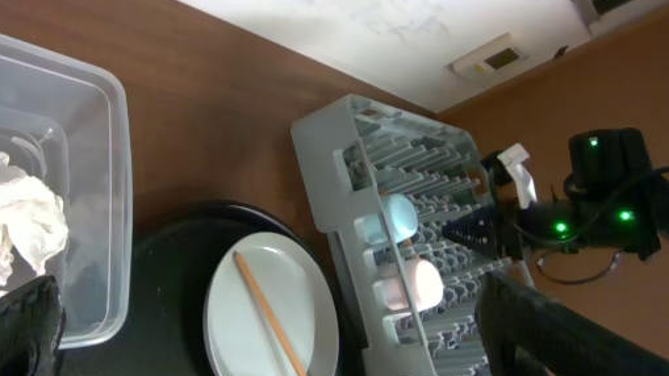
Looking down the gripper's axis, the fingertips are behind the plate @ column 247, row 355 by 21.6 cm.
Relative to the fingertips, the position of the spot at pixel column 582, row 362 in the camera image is lower.
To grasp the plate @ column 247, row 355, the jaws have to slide left.
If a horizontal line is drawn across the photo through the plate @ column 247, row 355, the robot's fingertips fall above it.
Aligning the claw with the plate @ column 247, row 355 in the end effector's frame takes 2.4 cm left and 30.0 cm down.
